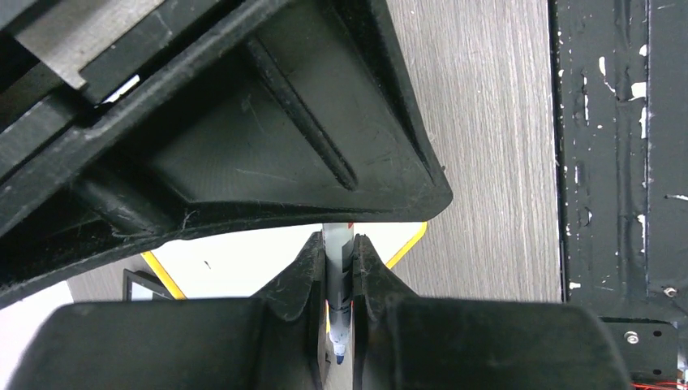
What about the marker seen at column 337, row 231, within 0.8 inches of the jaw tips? no
